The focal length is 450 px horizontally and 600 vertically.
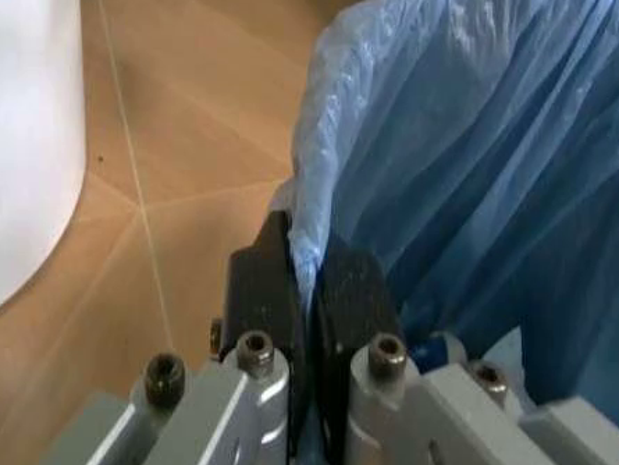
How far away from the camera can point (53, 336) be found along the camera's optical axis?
387 mm

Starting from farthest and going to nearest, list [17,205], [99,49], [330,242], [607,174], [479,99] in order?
[99,49], [17,205], [607,174], [479,99], [330,242]

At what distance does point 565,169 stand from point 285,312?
0.568 feet

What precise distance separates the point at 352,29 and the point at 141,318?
1.170 ft

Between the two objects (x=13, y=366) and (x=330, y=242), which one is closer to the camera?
(x=330, y=242)

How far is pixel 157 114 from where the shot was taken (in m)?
0.540

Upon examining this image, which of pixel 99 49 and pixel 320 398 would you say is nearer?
pixel 320 398

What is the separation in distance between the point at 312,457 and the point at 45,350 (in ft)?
1.207

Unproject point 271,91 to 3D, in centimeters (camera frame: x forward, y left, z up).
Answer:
(62.3, 5.3, 14.7)

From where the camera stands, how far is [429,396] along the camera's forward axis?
3.05 inches

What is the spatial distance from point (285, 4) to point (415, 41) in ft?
2.019

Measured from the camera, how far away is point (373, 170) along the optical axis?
0.624 feet

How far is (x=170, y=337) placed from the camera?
1.398 ft

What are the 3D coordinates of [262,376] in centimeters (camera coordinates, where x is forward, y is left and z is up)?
(8.6, 0.9, -2.1)

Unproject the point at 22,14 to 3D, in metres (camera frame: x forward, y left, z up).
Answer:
(0.264, 0.181, 0.104)

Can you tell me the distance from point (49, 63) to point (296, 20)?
46.5cm

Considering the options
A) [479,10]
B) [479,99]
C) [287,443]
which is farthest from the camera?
[479,99]

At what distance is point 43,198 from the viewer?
367mm

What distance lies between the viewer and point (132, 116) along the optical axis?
1.728 ft

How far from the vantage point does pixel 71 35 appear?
0.343m

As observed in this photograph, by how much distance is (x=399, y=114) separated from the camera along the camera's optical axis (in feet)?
0.578

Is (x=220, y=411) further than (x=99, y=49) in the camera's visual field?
No

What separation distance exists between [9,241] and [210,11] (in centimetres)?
41.3
